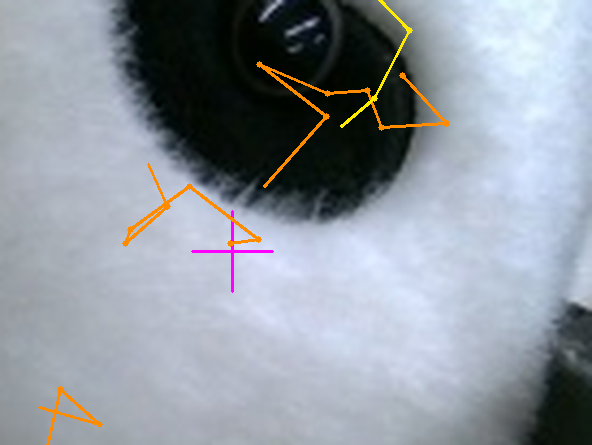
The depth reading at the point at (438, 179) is 91 mm.
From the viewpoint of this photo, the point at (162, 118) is 83 mm away.
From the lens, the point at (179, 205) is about 83 mm away.
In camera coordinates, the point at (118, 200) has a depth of 82 mm.
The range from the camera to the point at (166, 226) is 82 mm.
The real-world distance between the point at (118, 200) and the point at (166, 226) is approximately 5 mm.
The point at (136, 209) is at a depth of 82 mm.
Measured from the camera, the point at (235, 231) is 84 mm away.
